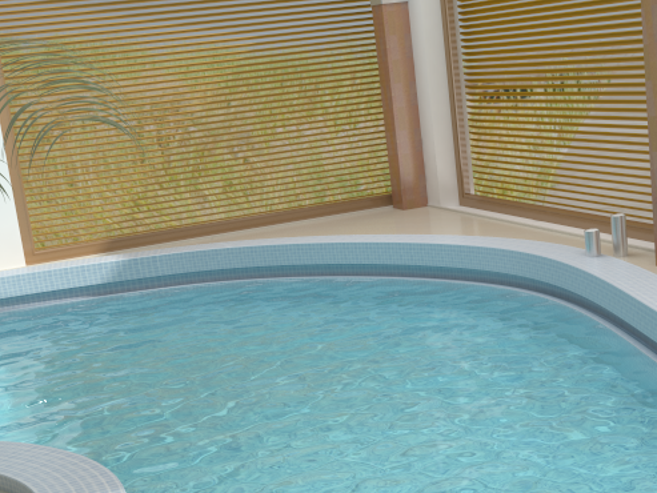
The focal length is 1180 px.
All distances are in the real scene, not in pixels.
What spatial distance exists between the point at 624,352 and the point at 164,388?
301 cm

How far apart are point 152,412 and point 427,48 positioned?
6.38 metres

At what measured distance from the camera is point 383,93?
1298 cm

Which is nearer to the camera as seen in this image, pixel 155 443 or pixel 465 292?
pixel 155 443

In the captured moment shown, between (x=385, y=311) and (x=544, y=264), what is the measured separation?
130 cm

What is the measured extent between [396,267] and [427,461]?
4.89 meters

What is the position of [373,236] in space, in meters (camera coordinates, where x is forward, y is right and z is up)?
(10.94, 0.42, 0.09)

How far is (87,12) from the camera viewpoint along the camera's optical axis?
12.4 meters

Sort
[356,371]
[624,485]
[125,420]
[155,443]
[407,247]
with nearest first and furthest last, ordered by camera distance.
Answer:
1. [624,485]
2. [155,443]
3. [125,420]
4. [356,371]
5. [407,247]

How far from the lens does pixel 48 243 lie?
21.0 m

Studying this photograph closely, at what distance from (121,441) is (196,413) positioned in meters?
0.55

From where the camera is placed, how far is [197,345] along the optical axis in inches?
352

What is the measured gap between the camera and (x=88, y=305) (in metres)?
11.0

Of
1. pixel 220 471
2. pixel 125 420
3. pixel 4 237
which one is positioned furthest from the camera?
pixel 4 237

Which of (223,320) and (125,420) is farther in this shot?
(223,320)

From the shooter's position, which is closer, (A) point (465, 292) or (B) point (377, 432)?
(B) point (377, 432)

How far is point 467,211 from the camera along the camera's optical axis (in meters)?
12.4

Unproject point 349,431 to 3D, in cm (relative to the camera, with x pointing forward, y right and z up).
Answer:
(650, 12, -102)

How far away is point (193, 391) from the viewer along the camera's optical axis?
7.71 metres

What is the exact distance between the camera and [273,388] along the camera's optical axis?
7.54 m

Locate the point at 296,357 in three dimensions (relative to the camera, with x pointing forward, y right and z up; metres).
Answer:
(8.23, -0.22, -0.78)

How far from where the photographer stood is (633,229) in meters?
9.71

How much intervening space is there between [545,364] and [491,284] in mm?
2536
